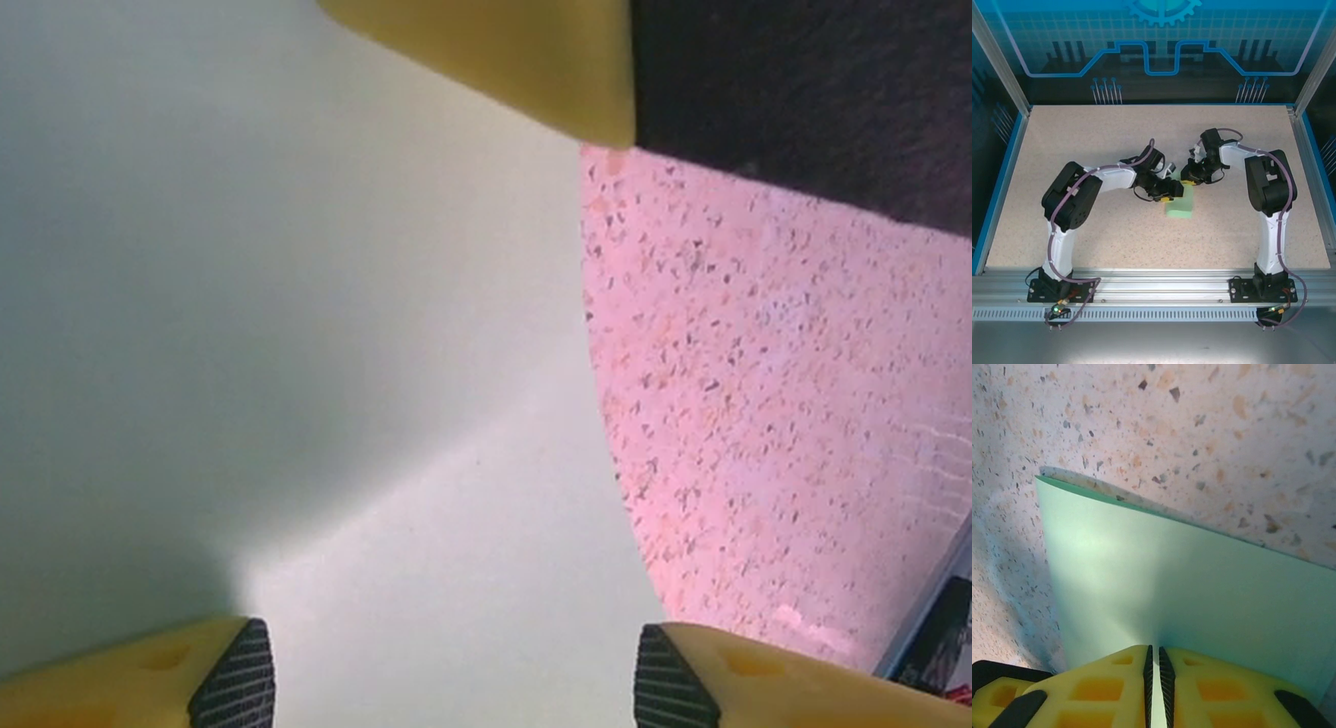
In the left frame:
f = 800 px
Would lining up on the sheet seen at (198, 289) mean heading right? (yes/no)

no

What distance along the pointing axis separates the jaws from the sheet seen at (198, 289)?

0.006 m or so.

